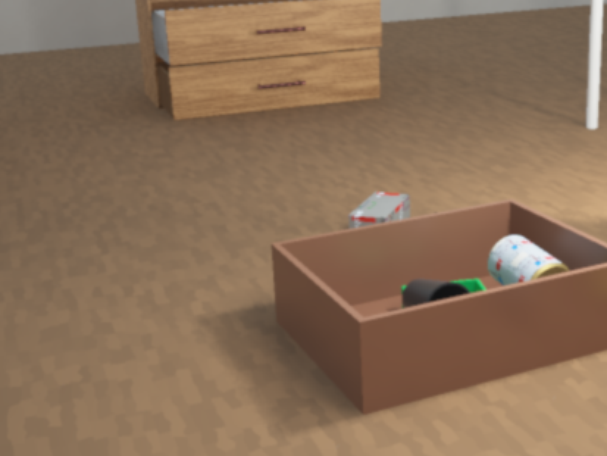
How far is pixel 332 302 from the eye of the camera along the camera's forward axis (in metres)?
1.171

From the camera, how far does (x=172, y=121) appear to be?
106.66 inches

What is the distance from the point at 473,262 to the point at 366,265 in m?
0.186

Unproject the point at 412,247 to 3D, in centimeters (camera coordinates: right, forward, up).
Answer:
(16.3, 144.3, -3.0)

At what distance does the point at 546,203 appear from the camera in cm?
184.6

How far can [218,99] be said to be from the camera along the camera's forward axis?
2.704 m

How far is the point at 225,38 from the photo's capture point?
8.637ft

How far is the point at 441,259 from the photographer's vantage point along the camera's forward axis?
1469mm

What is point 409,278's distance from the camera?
1457 mm

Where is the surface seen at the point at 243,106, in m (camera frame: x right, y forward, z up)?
(-0.169, 2.731, 0.341)

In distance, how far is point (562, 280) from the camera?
3.912 ft

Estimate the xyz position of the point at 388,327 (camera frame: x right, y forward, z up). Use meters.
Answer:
(0.099, 1.116, -0.115)

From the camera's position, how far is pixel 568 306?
120.8cm
